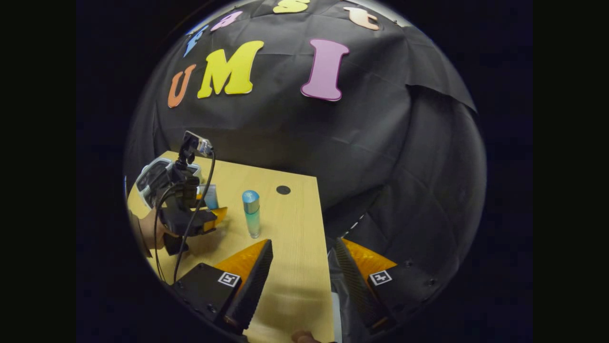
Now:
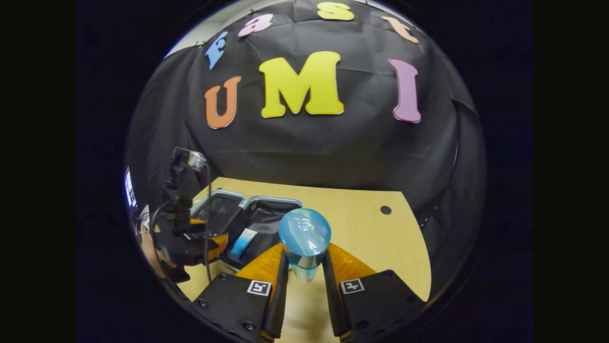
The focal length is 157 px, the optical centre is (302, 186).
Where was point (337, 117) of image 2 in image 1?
[246, 96]
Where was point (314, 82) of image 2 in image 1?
[235, 67]
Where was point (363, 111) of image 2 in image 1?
[268, 89]
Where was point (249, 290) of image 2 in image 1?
on the gripper
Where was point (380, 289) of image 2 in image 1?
on the gripper
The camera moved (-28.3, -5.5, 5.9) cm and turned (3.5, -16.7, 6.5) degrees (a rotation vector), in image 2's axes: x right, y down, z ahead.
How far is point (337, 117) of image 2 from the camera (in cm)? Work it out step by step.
Match in image 1: (246, 96)
Lens distortion: too large to triangulate
Depth ≈ 59.7 cm
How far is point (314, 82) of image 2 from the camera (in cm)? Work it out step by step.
Match in image 1: (235, 67)
Lens distortion: too large to triangulate
Depth ≈ 52.8 cm
